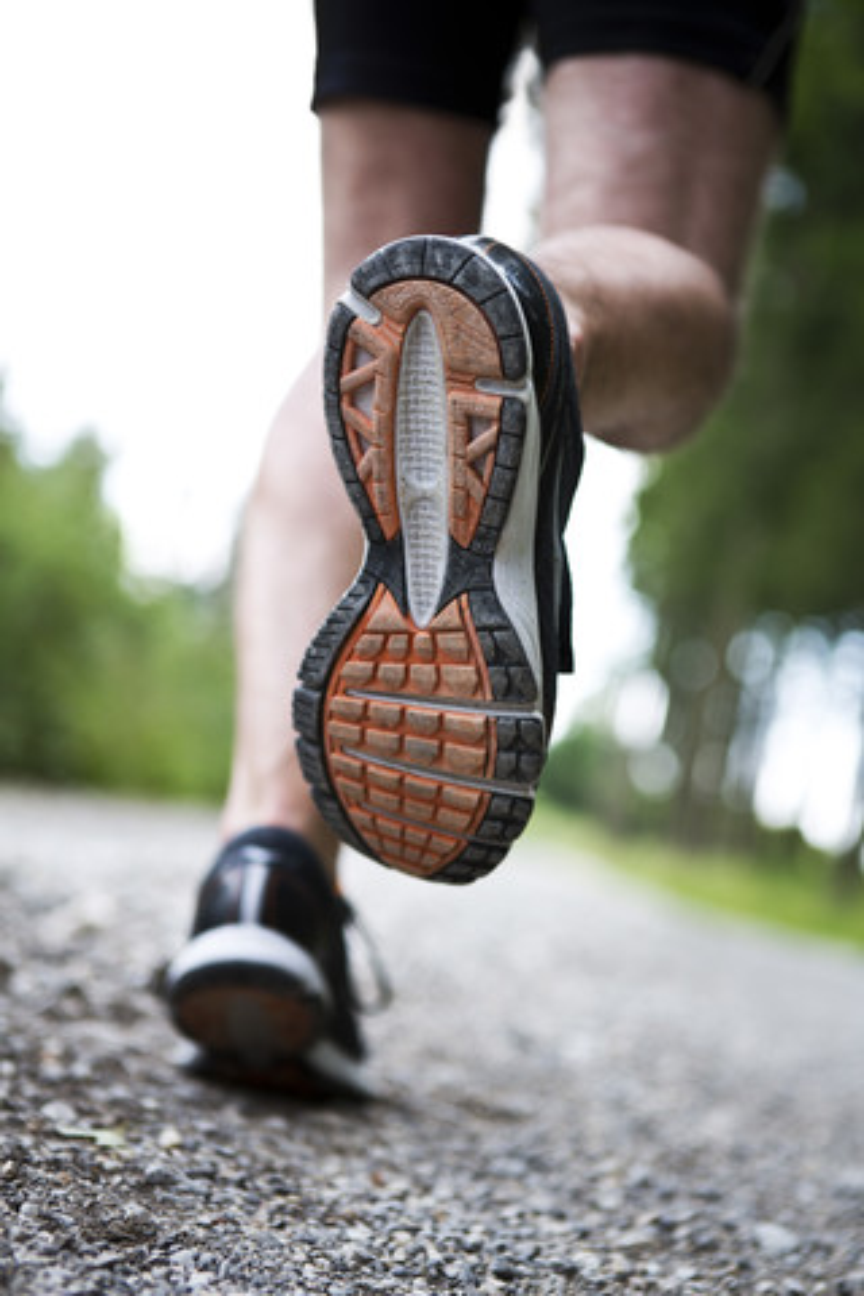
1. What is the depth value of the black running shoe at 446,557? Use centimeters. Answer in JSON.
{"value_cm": 93}
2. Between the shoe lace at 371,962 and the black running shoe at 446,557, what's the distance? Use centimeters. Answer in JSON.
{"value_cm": 39}
